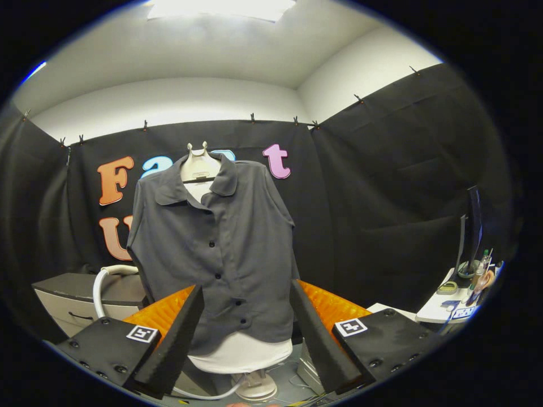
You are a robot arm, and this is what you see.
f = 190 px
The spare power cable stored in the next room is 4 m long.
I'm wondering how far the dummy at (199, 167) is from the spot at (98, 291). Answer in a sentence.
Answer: Going straight from the spot at (98, 291) to the dummy at (199, 167) covers 524mm.
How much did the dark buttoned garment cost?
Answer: I can't tell the garment's price from a photo.
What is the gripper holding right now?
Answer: Nothing that can be seen
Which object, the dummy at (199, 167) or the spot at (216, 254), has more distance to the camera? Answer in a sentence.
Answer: Looking at the dummy at (199, 167) and the spot at (216, 254), the one further back is the dummy.
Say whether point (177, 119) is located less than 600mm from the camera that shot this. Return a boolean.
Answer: false
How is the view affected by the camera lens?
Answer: Fisheye distortion with dark corners
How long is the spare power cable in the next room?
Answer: The spare power cable is 4 m long.
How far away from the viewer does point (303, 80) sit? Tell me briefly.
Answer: The distance from the camera to point (303, 80) is 1890mm.
